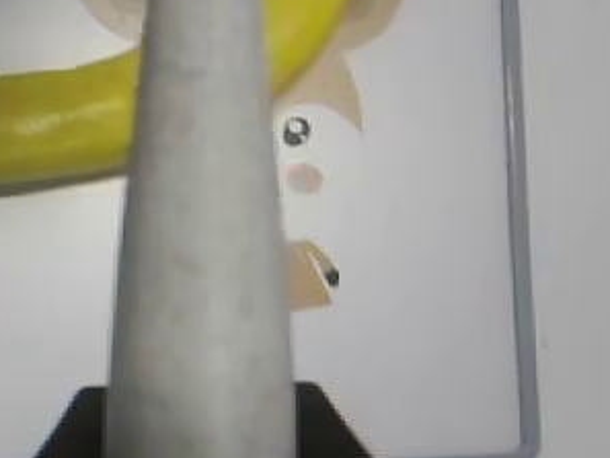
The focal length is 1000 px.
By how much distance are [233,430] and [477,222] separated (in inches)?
11.81

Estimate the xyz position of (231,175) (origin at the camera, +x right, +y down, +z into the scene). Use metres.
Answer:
(-0.007, -0.005, 0.101)

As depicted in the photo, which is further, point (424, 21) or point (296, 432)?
point (424, 21)

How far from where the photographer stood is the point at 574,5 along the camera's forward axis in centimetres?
40.1

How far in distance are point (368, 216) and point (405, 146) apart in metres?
0.030

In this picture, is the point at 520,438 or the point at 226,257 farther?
the point at 520,438

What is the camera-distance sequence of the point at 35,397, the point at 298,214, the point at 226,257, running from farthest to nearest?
the point at 298,214, the point at 35,397, the point at 226,257

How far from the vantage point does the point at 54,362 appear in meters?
0.333

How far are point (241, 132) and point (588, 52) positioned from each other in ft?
1.064

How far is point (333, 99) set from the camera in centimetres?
37.0

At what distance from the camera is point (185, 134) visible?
10.1cm

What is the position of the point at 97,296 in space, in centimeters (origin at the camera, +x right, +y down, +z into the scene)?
(-7.1, 2.3, 33.9)

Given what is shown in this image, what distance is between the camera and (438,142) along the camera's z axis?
1.247ft

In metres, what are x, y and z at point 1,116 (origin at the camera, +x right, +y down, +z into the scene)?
(-0.093, -0.035, 0.304)

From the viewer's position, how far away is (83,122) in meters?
0.312

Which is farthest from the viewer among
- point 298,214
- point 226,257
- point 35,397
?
point 298,214

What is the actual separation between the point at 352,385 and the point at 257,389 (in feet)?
0.894

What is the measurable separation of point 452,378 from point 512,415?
1.05 inches

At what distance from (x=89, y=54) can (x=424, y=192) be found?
0.131 metres

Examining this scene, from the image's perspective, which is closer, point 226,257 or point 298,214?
point 226,257

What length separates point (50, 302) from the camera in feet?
1.097

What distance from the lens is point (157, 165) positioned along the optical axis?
0.100m

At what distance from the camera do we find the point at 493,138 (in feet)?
1.269
